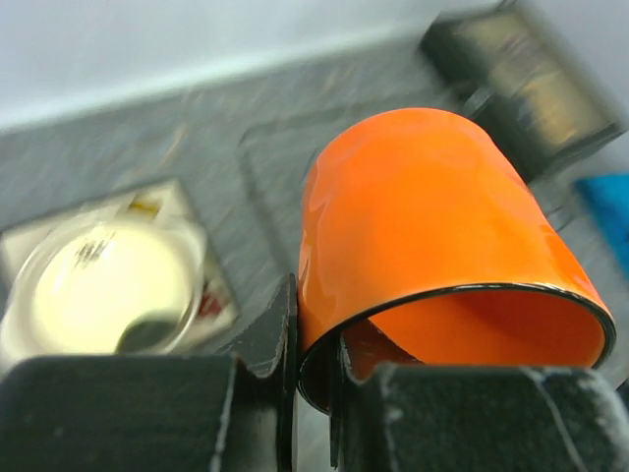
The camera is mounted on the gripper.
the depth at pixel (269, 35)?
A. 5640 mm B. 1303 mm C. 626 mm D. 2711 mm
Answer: C.
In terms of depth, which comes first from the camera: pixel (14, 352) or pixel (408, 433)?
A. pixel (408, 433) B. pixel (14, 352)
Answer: A.
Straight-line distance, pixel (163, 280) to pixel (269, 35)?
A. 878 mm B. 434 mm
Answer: B.
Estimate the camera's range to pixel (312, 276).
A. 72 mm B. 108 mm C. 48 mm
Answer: B.
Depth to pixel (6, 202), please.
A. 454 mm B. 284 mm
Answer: A.
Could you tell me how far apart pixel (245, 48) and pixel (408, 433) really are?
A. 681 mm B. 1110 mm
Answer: A.
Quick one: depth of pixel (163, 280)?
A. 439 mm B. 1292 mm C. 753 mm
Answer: A.
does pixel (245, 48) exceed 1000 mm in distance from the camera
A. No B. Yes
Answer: A.
